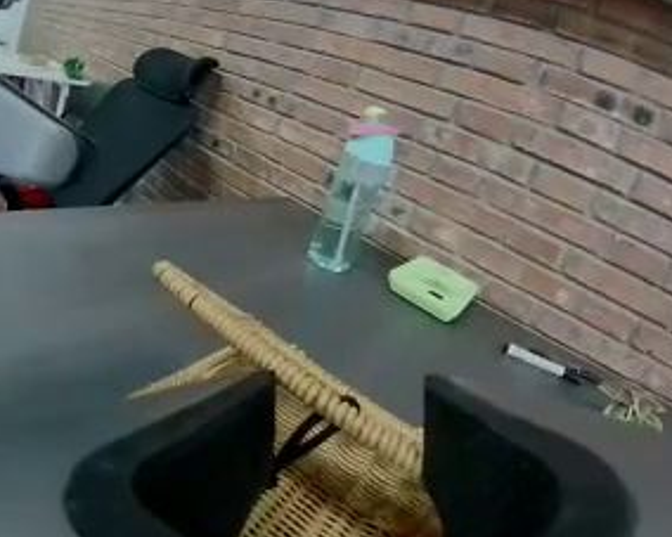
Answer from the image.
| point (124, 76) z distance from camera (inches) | 48.9 |
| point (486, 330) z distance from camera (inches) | 22.9 |
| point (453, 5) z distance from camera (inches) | 22.6 |
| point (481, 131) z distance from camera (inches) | 24.1 |
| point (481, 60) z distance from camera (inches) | 22.7 |
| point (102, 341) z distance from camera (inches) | 12.0 |
